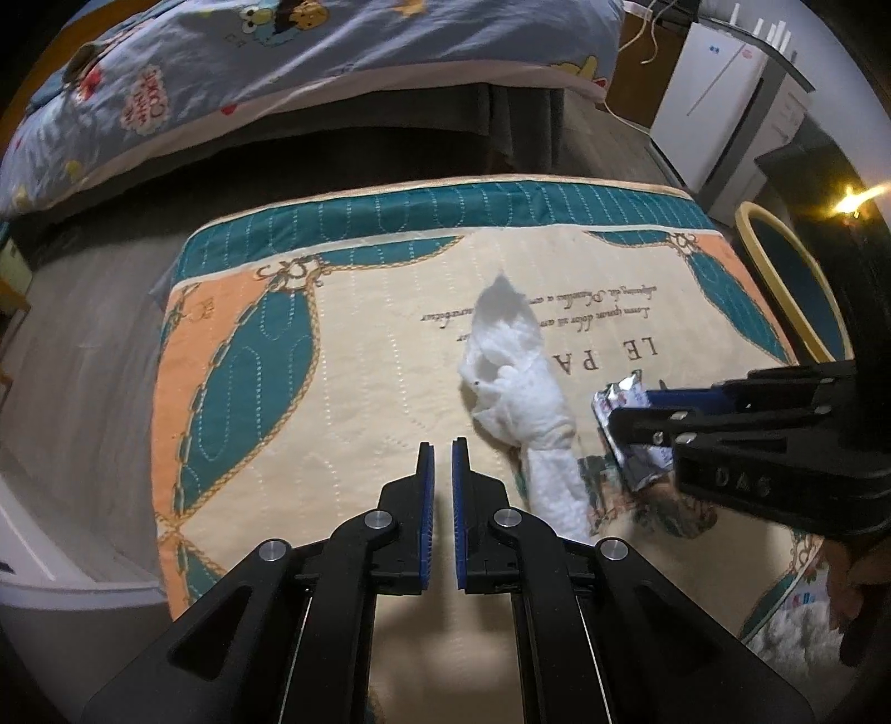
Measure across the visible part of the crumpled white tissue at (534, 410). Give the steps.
True size ≈ 3.9 cm
Endpoints: (484, 430), (566, 399)
Size in pixels = √((566 − 484)² + (430 − 399)²) = 88 px
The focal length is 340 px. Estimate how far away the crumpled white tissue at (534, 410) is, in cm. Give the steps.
Depth = focal length × true size / size in pixels = 340 × 3.9 / 88 = 15.1 cm
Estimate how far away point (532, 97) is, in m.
0.375
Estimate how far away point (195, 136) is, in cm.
38.2
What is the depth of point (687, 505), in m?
0.148
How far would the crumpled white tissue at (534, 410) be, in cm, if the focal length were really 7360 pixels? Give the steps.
Depth = focal length × true size / size in pixels = 7360 × 3.9 / 88 = 326.2 cm
